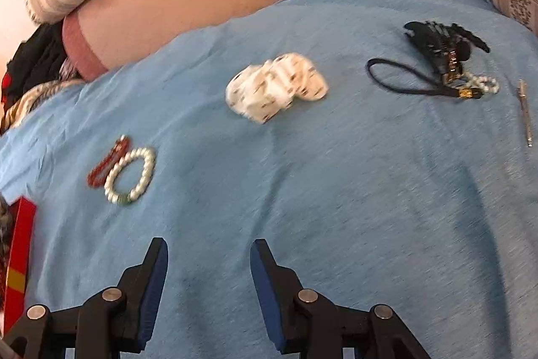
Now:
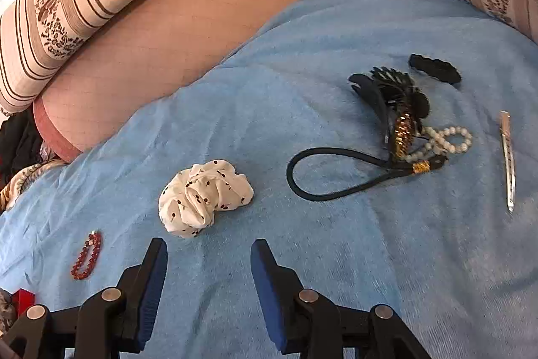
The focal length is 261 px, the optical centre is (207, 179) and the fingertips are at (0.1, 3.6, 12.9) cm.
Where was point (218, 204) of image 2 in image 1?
[299, 88]
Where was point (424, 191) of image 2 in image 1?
[469, 111]
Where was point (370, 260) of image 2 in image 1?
[438, 148]
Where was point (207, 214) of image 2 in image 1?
[290, 92]
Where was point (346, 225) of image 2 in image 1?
[413, 121]
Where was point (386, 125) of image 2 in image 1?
[433, 65]
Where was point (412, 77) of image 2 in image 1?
[457, 31]
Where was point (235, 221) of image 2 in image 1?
[307, 112]
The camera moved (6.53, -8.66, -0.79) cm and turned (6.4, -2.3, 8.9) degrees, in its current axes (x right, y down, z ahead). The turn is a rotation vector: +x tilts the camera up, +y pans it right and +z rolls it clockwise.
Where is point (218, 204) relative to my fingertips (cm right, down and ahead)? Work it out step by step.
In image 1: (299, 88)
Lens distortion: too large to triangulate
Depth by eye ≈ 20.7 cm
Right of the camera = (x - centre x) * depth / focal length = (218 - 207) * 20.7 / 261 = 0.9 cm
Down from the camera = (y - centre y) * depth / focal length = (204 - 179) * 20.7 / 261 = 2.0 cm
From the fingertips = (right, down, depth) - fingertips = (0.9, 2.0, 20.7) - (0.1, 3.6, 12.9) = (0.8, -1.6, 7.8) cm
Between the fingers? no
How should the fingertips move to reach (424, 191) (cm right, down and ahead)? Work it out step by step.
In image 1: (469, 111)
Lens distortion: too large to triangulate
Depth by eye ≈ 13.3 cm
Right of the camera ≈ 15.0 cm
Down from the camera ≈ 0.8 cm
From the fingertips = (right, down, depth) - fingertips = (15.0, 0.8, 13.3) - (0.1, 3.6, 12.9) = (14.9, -2.8, 0.4) cm
Between the fingers? no
